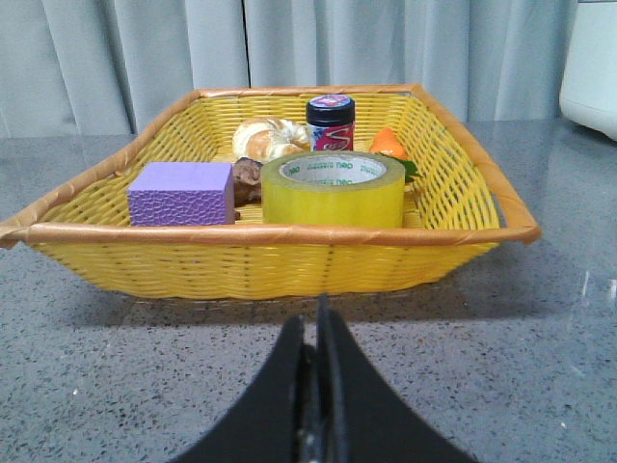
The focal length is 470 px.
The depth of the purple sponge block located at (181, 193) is thirty centimetres.
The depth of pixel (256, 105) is fifty-eight centimetres.
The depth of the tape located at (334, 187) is thirty-two centimetres.
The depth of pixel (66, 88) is seventy-four centimetres.
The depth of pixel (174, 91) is seventy-five centimetres.
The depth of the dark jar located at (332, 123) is forty-five centimetres.
